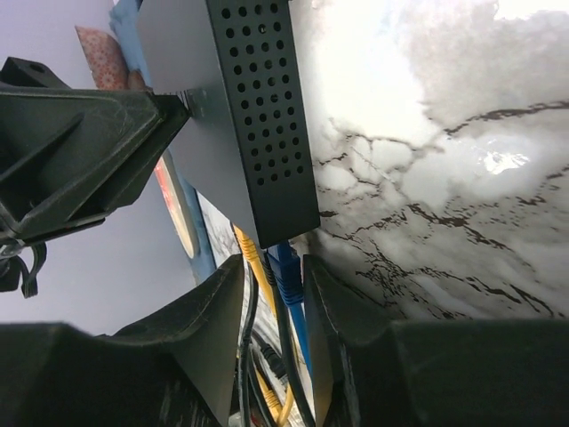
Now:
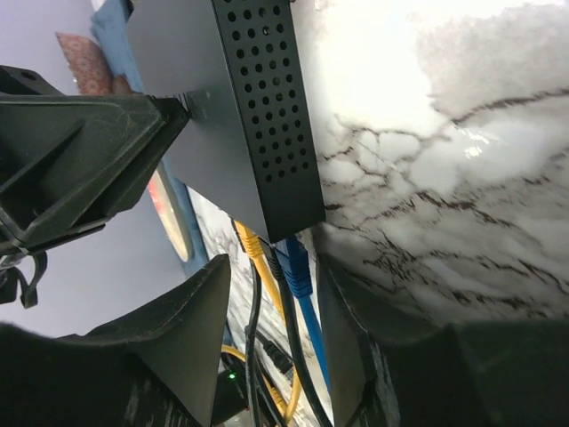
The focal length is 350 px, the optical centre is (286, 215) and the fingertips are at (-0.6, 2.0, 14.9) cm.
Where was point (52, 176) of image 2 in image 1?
[51, 169]
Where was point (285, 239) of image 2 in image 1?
[277, 245]
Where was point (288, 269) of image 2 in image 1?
[279, 276]
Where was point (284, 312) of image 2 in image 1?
[277, 317]
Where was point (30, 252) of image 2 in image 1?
[27, 243]
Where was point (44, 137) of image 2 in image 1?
[43, 129]
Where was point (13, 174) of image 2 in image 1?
[12, 165]
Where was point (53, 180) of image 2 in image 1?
[51, 173]
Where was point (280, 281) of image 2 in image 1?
[273, 286]
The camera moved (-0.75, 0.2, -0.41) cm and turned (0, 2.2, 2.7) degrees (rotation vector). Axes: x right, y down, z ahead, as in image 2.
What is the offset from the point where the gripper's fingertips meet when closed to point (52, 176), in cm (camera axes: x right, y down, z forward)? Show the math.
Same point in image 1: (51, 169)
Lens distortion: small
Corrected for the turn = (51, 169) rotated by (0, -2.2, -2.7) degrees = (29, 179)
Parallax in x = 29 - 52 = -23 px
Pixels from centre = 29 - 286 = -257 px
Depth = (focal length * move right - pixels from centre * move ahead) / parallax = (350 * (-0.75) - (-257) * (-0.41)) / (-23) = (-262.5 - 105.37) / (-23) = -367.87 / (-23) = 16.0 cm
Right of the camera = (x - centre x) * depth / focal length = (52 - 286) * 16.0 / 350 = -10.7 cm
Down from the camera = (y - centre y) * depth / focal length = (176 - 215) * 16.0 / 350 = -1.8 cm
From the fingertips = (right, down, depth) - fingertips = (-10.7, -1.8, 16.0) - (-0.6, 2.0, 14.9) = (-10.1, -3.8, 1.1) cm
If I closed now, would that point be between the fingertips? no
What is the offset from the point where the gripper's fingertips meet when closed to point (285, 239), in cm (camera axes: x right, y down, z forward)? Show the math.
Same point in image 1: (277, 245)
Lens distortion: small
Corrected for the turn = (277, 245) rotated by (0, -2.2, -2.7) degrees = (265, 246)
Parallax in x = 265 - 285 = -20 px
Pixels from centre = 265 - 286 = -21 px
Depth = (focal length * move right - pixels from centre * move ahead) / parallax = (350 * (-0.75) - (-21) * (-0.41)) / (-20) = (-262.5 - 8.61) / (-20) = -271.11 / (-20) = 13.6 cm
Right of the camera = (x - centre x) * depth / focal length = (285 - 286) * 13.6 / 350 = 0.0 cm
Down from the camera = (y - centre y) * depth / focal length = (239 - 215) * 13.6 / 350 = 0.9 cm
From the fingertips = (right, down, depth) - fingertips = (0.0, 0.9, 13.6) - (-0.6, 2.0, 14.9) = (0.6, -1.1, -1.3) cm
If I closed now, would that point be between the fingertips? maybe
